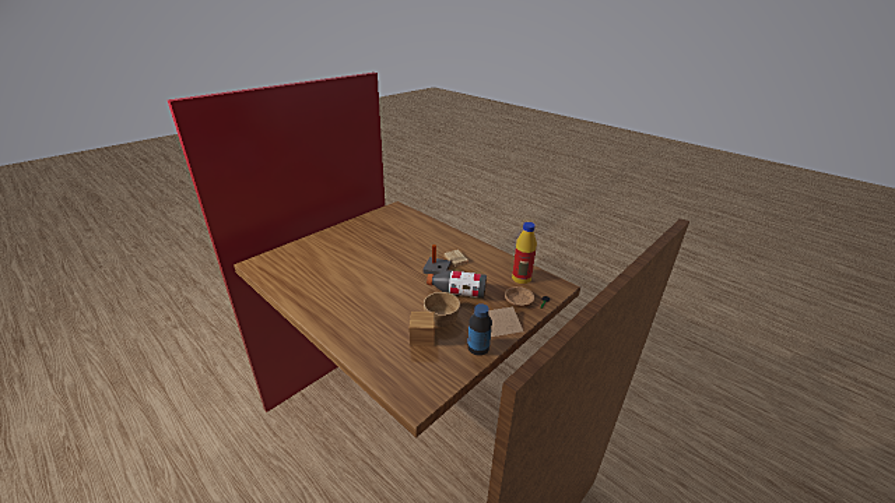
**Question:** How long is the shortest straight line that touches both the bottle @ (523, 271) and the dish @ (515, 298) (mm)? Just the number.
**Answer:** 34

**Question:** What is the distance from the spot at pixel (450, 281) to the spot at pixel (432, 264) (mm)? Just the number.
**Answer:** 142

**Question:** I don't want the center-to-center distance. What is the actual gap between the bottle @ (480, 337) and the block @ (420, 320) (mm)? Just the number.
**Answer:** 75

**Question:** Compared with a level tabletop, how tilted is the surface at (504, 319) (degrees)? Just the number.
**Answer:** 15

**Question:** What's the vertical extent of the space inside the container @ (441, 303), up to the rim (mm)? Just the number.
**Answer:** 35

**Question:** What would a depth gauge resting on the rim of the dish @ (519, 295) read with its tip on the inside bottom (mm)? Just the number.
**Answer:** 11

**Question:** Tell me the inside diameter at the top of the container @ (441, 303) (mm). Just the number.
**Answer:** 82

